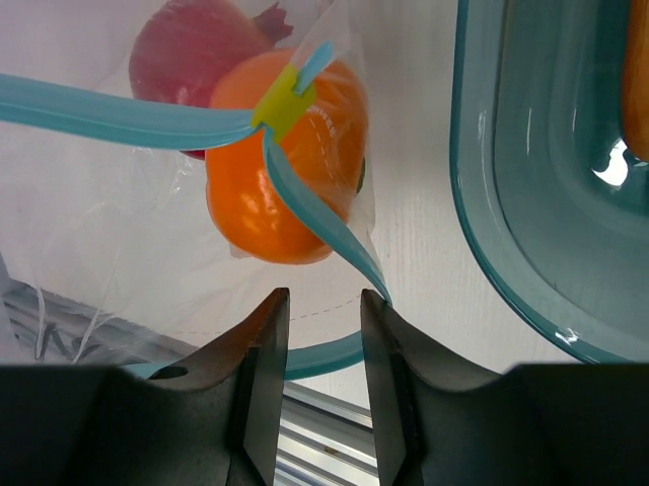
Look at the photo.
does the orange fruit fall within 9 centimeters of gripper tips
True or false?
True.

